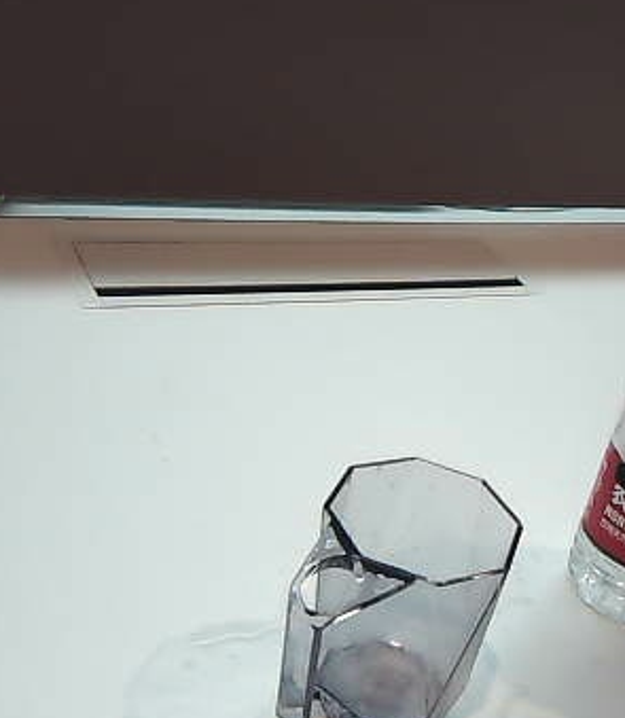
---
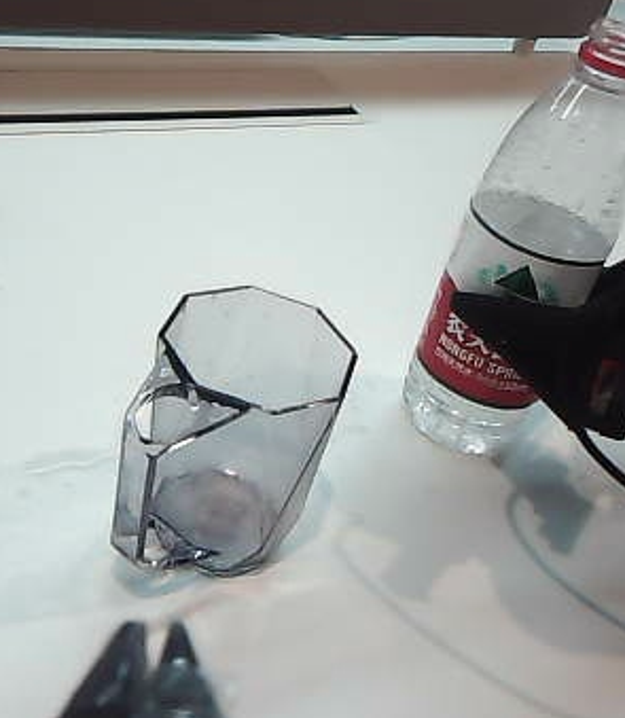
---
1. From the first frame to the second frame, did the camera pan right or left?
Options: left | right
right
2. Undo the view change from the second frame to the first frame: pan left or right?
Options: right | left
right
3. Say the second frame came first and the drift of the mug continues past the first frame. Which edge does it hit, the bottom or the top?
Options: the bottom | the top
the bottom
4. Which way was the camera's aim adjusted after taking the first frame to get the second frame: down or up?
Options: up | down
down
